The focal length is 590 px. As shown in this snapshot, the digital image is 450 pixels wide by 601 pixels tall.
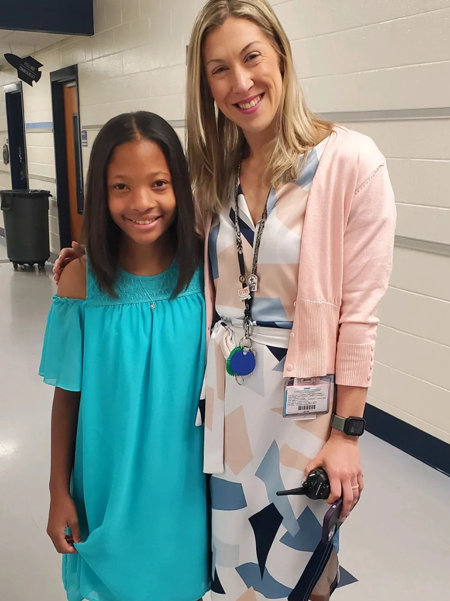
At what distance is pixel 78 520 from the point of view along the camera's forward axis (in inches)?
50.3

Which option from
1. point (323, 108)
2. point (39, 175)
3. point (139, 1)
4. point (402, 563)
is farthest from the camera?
point (39, 175)

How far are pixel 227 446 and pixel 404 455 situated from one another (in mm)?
1892

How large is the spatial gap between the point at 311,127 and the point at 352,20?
6.61 ft

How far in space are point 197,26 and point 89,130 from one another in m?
5.19

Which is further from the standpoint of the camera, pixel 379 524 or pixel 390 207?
pixel 379 524

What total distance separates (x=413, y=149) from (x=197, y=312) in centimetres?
183

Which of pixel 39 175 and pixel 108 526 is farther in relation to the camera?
pixel 39 175

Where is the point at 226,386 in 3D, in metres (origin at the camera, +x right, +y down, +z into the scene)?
(0.00, 0.17, 1.18)

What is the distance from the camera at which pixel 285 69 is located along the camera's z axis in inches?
46.1

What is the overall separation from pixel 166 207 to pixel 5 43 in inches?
278

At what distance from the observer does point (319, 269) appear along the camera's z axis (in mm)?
1086

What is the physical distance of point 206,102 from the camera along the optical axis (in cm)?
126

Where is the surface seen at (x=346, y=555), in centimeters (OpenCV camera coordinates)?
(44, 92, 211)

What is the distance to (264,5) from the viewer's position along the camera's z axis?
1.13 metres

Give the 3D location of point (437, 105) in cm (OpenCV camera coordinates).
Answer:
(89, -82, 250)

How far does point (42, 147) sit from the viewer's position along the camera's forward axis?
25.1ft

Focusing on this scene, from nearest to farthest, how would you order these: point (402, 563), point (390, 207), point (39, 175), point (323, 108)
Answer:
point (390, 207)
point (402, 563)
point (323, 108)
point (39, 175)

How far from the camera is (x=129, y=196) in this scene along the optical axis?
1126 millimetres

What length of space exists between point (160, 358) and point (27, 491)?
1.66 meters

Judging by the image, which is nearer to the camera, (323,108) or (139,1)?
(323,108)

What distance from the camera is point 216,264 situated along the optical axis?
1220 millimetres

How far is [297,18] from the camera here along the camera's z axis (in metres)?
3.23
